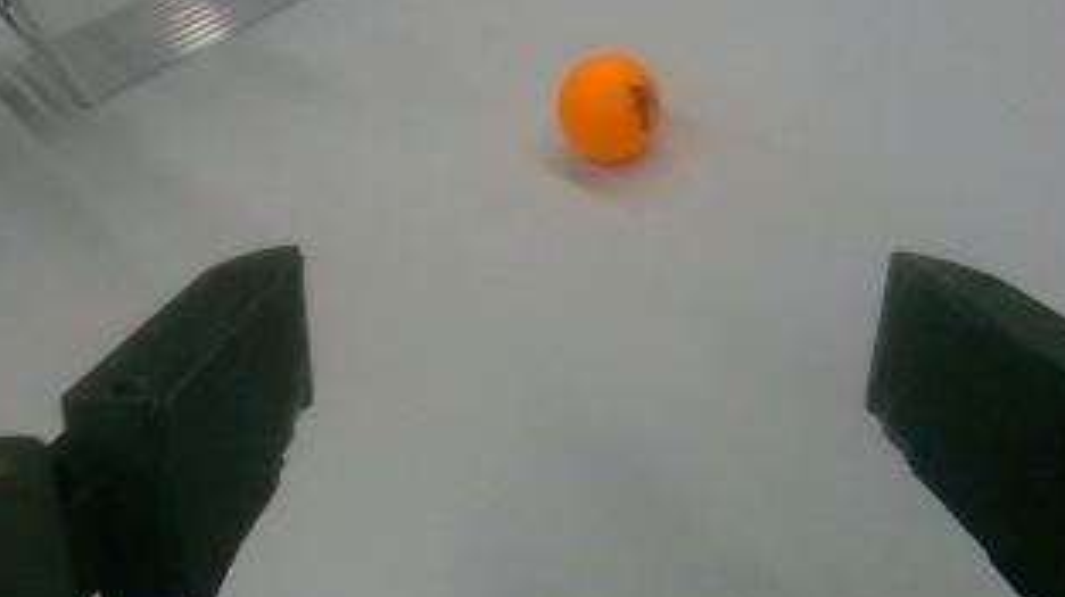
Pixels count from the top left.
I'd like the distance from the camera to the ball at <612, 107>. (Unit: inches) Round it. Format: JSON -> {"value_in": 11}
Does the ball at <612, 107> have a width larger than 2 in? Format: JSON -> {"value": false}
